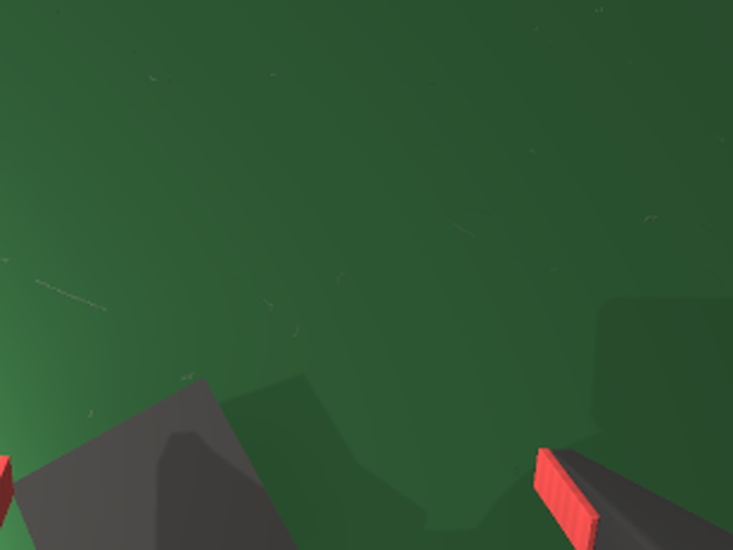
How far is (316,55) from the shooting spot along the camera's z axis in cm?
25.2

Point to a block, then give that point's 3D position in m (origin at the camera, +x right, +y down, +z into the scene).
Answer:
(157, 541), at (-0.043, 0.054, 0.146)

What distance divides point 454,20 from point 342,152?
0.246ft

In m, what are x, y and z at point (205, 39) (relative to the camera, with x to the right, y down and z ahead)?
(-0.058, -0.084, 0.244)

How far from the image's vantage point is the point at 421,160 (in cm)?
24.7

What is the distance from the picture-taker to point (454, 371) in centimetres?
22.5

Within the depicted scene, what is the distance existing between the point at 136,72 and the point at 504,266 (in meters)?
0.138

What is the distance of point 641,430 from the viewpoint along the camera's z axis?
0.233m

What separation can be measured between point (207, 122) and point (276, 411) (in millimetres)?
97

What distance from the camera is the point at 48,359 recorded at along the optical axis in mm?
194

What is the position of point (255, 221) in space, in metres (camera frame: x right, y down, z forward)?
(-0.036, -0.017, 0.225)

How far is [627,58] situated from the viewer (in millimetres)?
284

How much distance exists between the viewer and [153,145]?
225 millimetres

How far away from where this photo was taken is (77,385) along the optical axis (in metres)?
0.194
